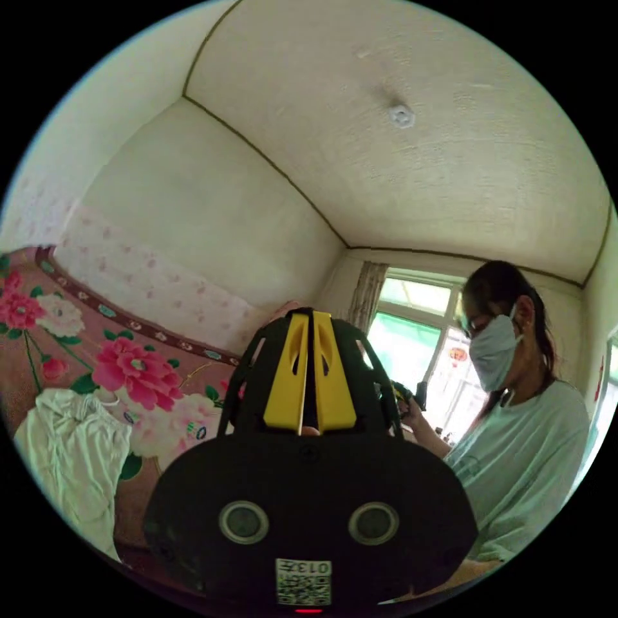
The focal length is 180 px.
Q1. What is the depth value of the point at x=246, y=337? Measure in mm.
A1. 2320 mm.

